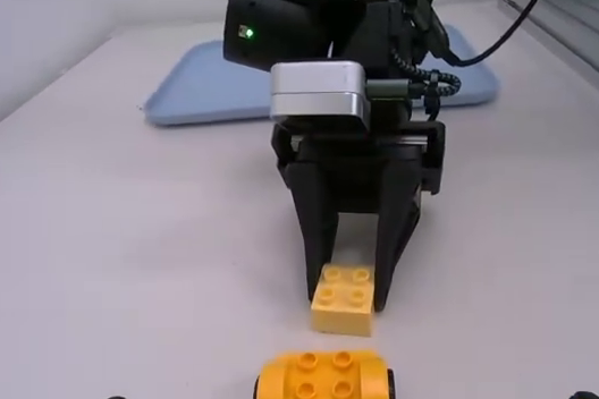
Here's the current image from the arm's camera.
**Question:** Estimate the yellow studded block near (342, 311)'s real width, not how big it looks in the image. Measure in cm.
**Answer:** 3.1

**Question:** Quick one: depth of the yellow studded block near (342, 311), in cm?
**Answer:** 23.3

